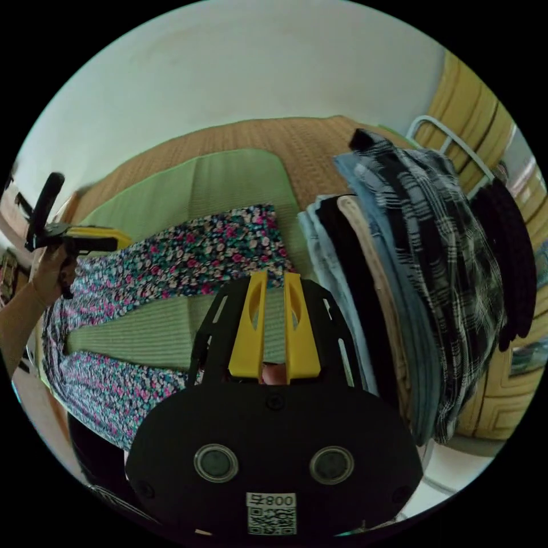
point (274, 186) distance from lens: 26.1 cm.
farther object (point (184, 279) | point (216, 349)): Point (184, 279).
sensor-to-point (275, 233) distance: 22.6 cm.
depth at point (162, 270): 20.7 cm.
